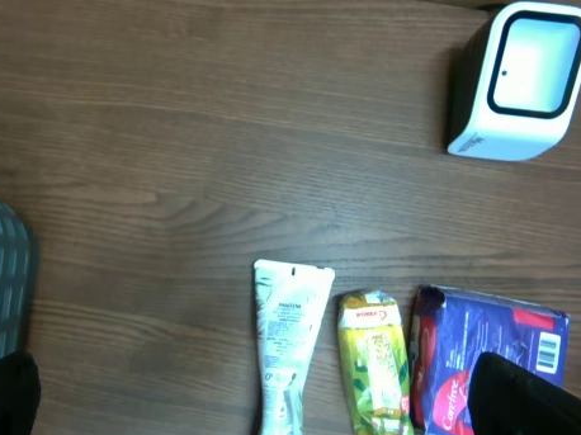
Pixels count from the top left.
How far is the yellow-green packet located at (371, 335) from the end effector fingertips?
=> Estimated at 11.7 inches.
Is the purple packet located at (470, 324) inside 9.2 inches of the manipulator's finger tips? (yes/no)
=> No
